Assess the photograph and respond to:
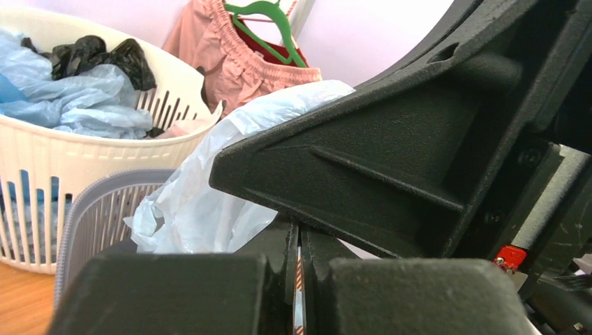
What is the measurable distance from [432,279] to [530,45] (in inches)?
3.02

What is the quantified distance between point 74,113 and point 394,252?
49.7cm

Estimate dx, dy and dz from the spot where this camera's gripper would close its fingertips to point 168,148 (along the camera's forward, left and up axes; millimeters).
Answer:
(224, 164, 46)

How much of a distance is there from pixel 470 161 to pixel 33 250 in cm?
53.2

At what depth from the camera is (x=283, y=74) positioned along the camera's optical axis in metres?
0.515

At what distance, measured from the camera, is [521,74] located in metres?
0.077

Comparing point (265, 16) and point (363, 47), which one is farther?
point (363, 47)

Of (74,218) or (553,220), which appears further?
(74,218)

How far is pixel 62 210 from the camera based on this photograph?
36.0 centimetres

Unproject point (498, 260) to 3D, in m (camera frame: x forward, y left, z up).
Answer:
(0.082, -0.054, -0.025)

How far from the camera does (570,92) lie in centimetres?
7.6

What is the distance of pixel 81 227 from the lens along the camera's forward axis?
26.6 centimetres

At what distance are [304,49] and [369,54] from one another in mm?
201

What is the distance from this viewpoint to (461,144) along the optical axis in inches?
3.56

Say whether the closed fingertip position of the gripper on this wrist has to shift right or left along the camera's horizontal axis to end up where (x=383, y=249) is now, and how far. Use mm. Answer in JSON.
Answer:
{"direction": "right", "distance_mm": 26}

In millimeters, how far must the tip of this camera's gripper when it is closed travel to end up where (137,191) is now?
247

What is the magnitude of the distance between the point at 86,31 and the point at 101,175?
324mm

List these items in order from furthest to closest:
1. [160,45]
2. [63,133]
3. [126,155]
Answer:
[160,45]
[126,155]
[63,133]

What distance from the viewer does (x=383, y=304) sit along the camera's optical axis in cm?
3.1

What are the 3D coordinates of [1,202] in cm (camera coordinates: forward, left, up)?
(34.9, 35.2, -3.8)

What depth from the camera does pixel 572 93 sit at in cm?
7.6

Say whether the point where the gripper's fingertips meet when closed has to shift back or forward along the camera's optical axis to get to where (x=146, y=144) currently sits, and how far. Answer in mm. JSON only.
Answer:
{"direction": "forward", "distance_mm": 196}

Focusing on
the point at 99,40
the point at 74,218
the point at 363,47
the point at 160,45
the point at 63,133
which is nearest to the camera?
the point at 74,218

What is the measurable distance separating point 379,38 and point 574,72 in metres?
0.734

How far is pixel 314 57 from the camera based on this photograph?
33.32 inches

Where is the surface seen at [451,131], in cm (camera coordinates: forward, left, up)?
(8.9, -4.5, 1.2)
